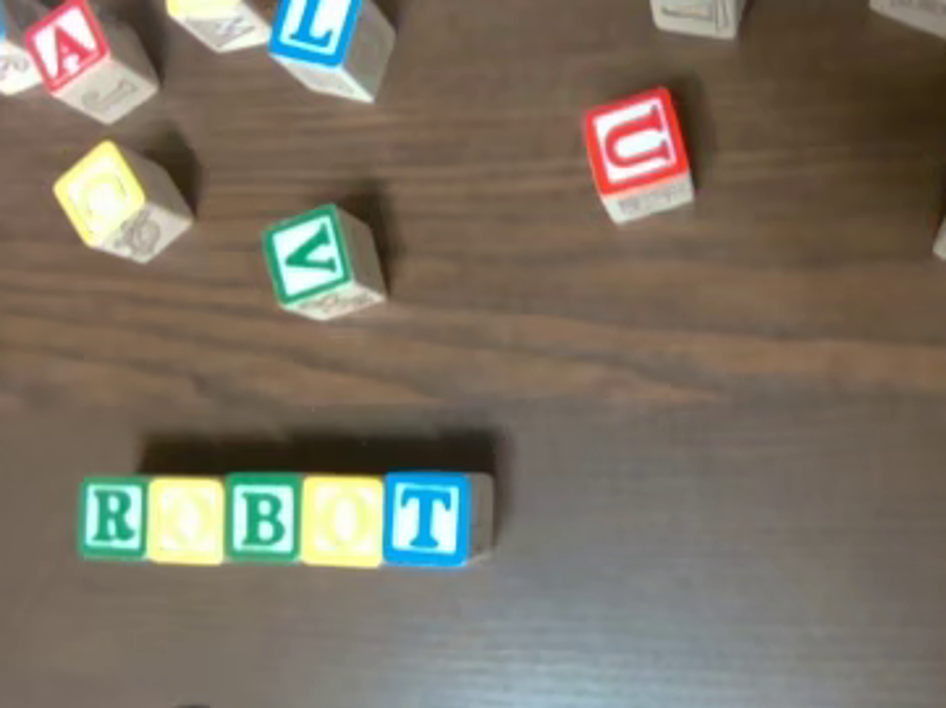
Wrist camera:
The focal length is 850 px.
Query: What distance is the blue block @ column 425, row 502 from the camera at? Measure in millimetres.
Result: I'd estimate 286 millimetres.
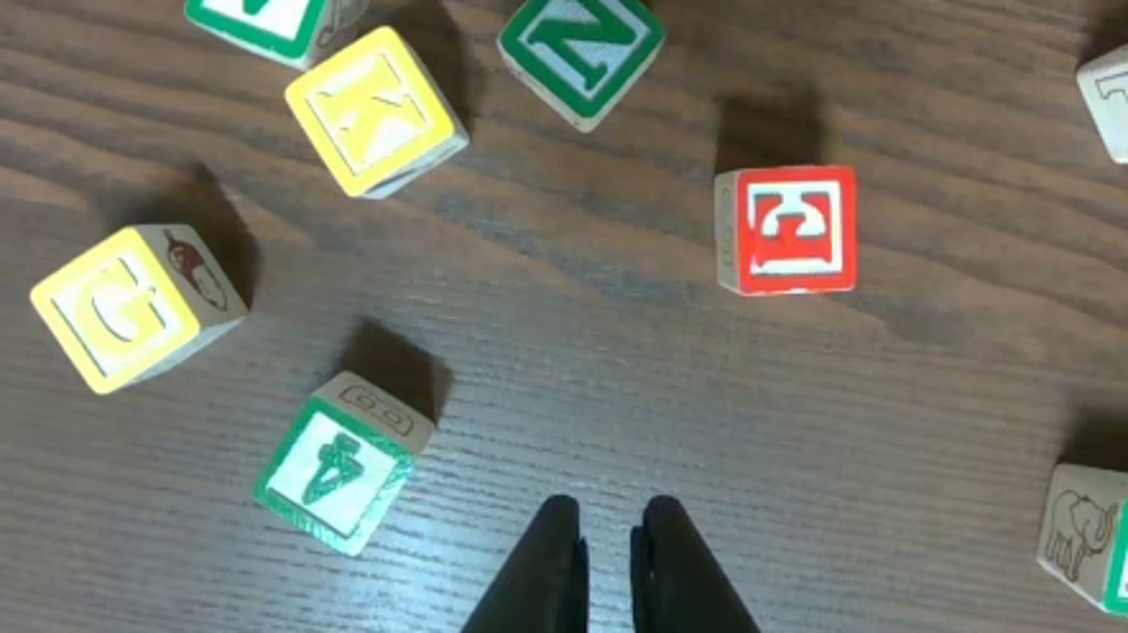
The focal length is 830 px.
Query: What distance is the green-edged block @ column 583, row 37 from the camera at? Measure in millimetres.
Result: I'd estimate 194 millimetres.
